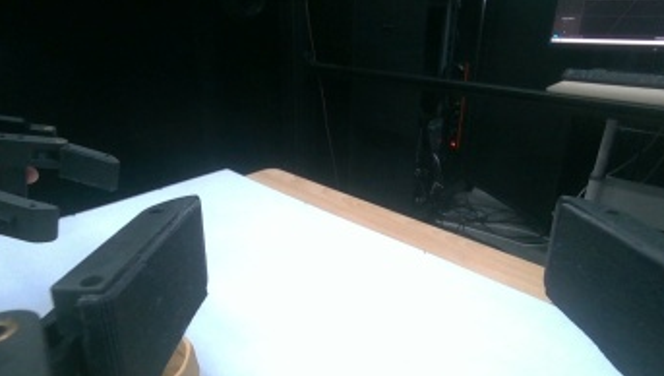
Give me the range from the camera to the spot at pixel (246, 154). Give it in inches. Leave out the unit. 61.8
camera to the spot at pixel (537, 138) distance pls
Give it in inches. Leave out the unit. 69.9
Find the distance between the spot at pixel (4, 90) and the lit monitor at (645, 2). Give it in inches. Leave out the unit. 70.2
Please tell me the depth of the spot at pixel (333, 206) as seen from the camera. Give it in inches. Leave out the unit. 25.4
